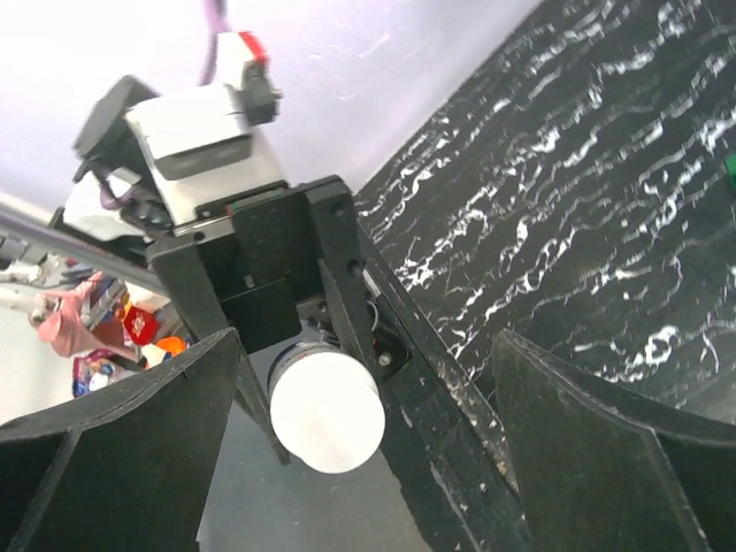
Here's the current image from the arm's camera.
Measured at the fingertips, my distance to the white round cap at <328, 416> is 0.053 m.
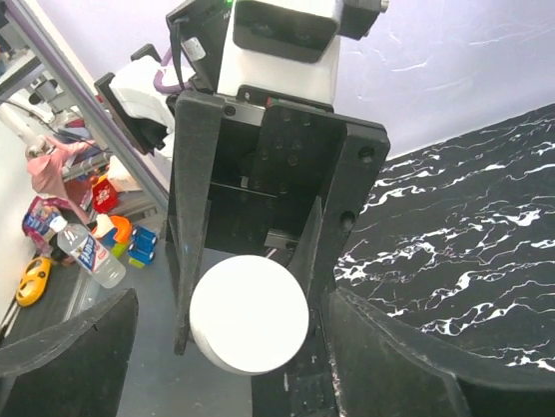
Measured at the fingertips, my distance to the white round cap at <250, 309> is 0.009 m.
